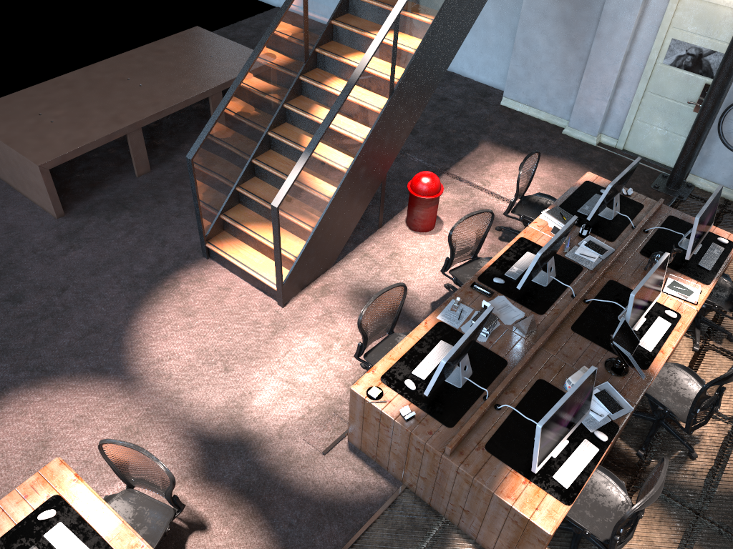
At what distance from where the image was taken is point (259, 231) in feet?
21.8

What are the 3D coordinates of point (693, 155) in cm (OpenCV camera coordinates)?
(412, -150, 798)

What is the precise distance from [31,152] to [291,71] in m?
3.01

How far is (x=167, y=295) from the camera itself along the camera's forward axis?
21.3 feet

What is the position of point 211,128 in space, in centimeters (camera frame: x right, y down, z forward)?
(-149, -140, 608)

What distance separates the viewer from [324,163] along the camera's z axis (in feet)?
19.4

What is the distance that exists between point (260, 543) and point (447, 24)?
518cm

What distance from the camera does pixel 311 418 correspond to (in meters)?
5.51

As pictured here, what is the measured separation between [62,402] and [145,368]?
73 cm

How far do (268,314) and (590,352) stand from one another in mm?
3065

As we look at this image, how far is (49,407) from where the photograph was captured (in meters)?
5.47

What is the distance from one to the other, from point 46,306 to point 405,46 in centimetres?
436

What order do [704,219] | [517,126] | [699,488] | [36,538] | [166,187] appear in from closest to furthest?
[36,538]
[699,488]
[704,219]
[166,187]
[517,126]

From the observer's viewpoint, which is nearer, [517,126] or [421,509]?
[421,509]

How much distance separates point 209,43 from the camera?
30.3 ft

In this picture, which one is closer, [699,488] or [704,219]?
[699,488]

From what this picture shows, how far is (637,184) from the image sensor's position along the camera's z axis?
27.6 ft

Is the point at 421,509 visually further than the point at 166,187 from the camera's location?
No

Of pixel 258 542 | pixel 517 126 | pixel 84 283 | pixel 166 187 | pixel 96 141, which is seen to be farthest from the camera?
pixel 517 126

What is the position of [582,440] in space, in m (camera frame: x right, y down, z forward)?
(1.57, 1.21, 4.62)

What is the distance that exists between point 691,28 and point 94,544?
8.22 m

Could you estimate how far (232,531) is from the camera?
15.6 ft

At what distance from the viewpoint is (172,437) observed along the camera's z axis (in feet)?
17.4
